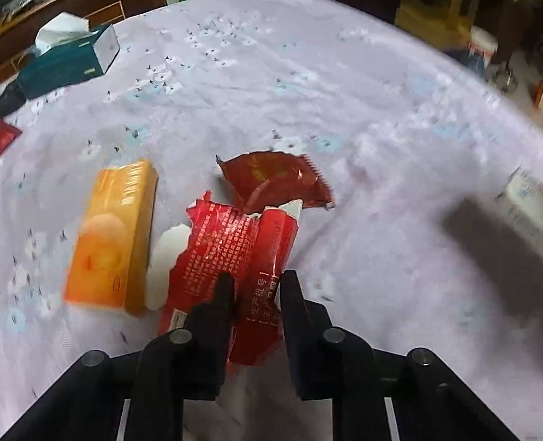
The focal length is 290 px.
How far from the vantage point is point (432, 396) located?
0.054m

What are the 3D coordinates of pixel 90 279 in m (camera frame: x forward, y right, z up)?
(0.140, -0.102, -0.035)

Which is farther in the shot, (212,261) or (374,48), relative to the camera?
(374,48)

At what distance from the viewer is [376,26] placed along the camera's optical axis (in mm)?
362

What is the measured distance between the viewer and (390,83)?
27.4cm

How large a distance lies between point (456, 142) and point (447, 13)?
1.890m

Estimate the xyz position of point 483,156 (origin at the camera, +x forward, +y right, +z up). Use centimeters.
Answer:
(21.8, 20.2, 5.7)

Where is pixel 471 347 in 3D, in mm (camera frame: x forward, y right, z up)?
(137, 125, -81)

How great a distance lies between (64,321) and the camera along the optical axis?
0.148 m

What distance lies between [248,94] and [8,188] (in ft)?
0.886

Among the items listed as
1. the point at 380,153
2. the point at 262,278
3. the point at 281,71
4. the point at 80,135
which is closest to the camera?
the point at 262,278

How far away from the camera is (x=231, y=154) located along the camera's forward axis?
0.720 feet

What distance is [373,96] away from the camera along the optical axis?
0.851ft

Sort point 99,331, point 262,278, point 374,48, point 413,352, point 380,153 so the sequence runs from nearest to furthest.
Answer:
point 413,352 → point 262,278 → point 99,331 → point 380,153 → point 374,48

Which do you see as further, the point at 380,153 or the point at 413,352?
the point at 380,153

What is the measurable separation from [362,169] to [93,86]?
0.331 m

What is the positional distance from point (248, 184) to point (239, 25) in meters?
0.337

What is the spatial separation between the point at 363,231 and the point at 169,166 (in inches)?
5.93

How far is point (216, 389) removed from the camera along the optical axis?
6.7 cm

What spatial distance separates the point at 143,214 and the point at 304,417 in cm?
15.3

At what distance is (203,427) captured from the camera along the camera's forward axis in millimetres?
123

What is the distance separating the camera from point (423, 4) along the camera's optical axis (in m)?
1.362
